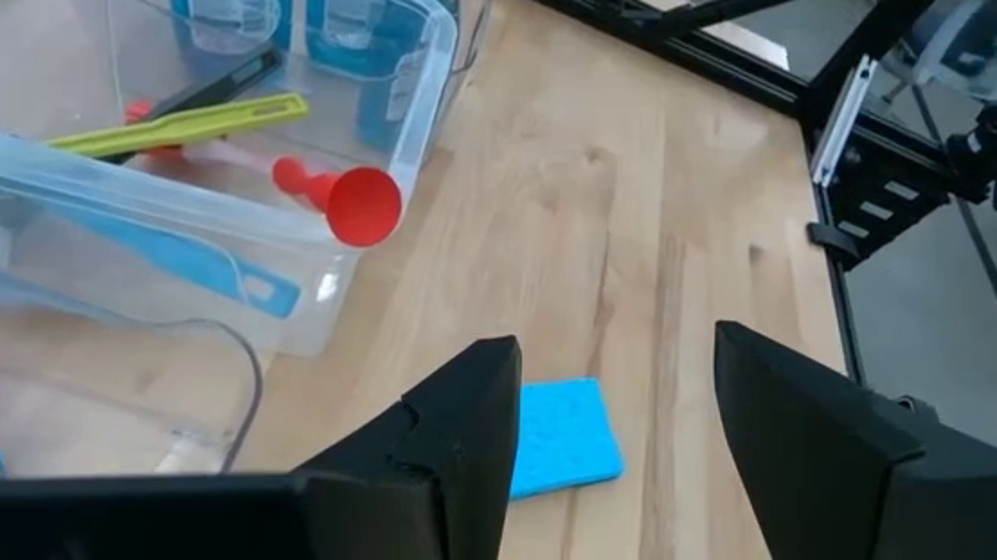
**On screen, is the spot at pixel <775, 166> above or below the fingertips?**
above

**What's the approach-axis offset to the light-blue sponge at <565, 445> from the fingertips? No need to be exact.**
19 centimeters

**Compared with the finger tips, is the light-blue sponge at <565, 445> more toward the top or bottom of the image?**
bottom

